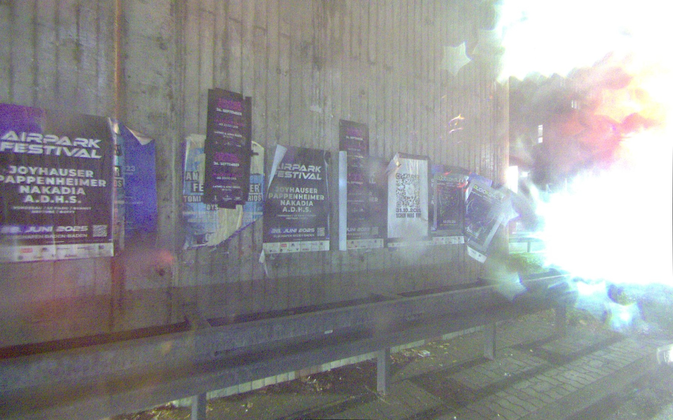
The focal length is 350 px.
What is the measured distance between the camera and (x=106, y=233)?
84.3 inches

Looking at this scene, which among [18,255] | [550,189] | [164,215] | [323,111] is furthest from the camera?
[550,189]

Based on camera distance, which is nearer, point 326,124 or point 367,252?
point 326,124

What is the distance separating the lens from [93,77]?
6.91 ft

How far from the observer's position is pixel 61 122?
203 centimetres

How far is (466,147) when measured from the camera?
3997 mm

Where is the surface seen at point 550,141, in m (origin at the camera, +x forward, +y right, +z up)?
(42.91, 26.30, 8.43)

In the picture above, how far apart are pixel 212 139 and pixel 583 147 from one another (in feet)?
186

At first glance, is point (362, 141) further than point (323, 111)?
Yes

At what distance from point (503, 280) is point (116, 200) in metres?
6.83

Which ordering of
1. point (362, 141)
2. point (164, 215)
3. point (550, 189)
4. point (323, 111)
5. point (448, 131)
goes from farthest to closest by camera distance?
point (550, 189) → point (448, 131) → point (362, 141) → point (323, 111) → point (164, 215)

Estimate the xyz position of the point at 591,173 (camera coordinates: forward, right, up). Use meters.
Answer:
(48.40, 35.47, 5.34)

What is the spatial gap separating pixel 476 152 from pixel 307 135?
2.27m

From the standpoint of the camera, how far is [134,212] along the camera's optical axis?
2284 mm

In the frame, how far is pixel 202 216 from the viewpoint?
96.6 inches

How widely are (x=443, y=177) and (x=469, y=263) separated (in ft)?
3.42

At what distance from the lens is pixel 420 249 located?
3.62 m

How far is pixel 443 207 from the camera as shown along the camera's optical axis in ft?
12.5

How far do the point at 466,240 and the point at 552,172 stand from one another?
4706 centimetres

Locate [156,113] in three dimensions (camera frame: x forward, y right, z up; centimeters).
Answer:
(232, -122, 64)

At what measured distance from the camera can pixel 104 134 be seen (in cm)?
215

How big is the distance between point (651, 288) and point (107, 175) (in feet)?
25.7

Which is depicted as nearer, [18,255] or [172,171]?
[18,255]
